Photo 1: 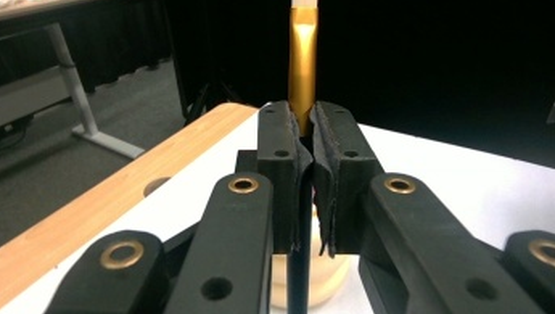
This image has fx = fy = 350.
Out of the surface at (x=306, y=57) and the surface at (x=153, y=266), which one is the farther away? The surface at (x=306, y=57)
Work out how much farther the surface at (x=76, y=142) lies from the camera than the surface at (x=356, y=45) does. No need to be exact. 56 centimeters
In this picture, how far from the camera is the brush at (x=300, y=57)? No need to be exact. 10 centimeters
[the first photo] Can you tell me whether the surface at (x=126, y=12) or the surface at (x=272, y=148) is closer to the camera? The surface at (x=272, y=148)
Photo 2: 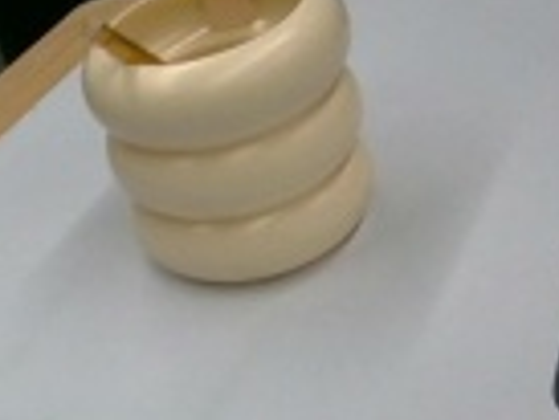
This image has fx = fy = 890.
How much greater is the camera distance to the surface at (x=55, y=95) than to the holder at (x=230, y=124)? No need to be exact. 24 centimeters
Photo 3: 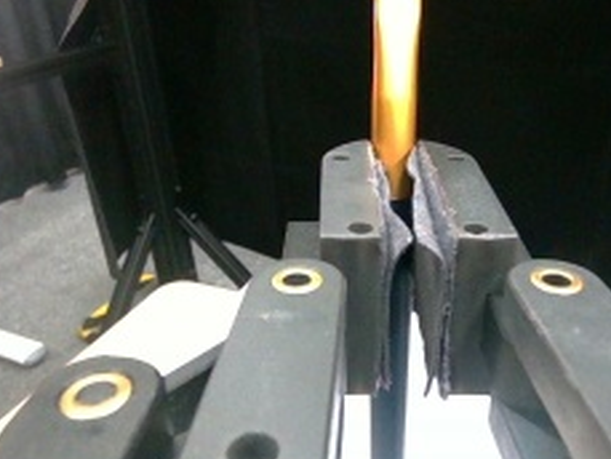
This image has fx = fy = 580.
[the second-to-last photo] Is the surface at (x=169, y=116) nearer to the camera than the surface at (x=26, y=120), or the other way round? The surface at (x=169, y=116)
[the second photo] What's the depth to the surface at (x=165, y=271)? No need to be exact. 39 centimeters
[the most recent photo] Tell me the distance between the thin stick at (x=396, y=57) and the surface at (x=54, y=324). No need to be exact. 176 centimeters
